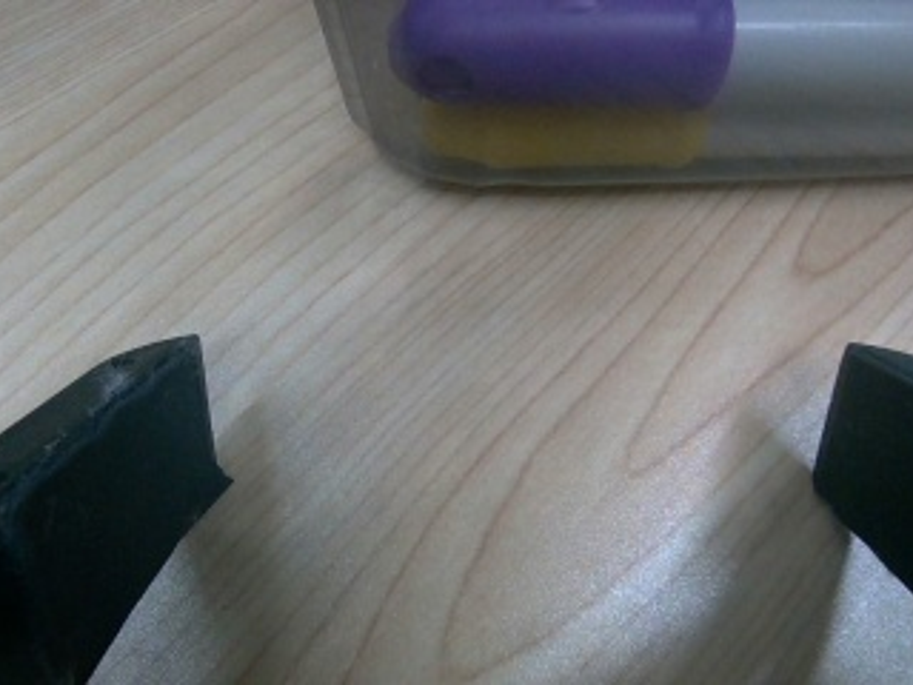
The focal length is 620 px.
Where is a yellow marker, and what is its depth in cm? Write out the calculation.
Position in the image: (492, 135)
Endpoints: (425, 134), (702, 141)
Size in the image = √((702 − 425)² + (141 − 134)²) = 277 px
Physical size ≈ 4.8 cm
Depth = focal length × physical size / size in the image = 620 × 4.8 / 277 = 10.7 cm
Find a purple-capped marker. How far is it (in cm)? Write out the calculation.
Position in the image: (483, 49)
Endpoints: (392, 54), (728, 54)
Size in the image = 728 − 392 = 336 px
Physical size ≈ 4.8 cm
Depth = focal length × physical size / size in the image = 620 × 4.8 / 336 = 8.9 cm
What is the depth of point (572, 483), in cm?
9.7
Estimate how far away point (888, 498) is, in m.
0.07
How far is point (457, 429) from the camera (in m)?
0.10
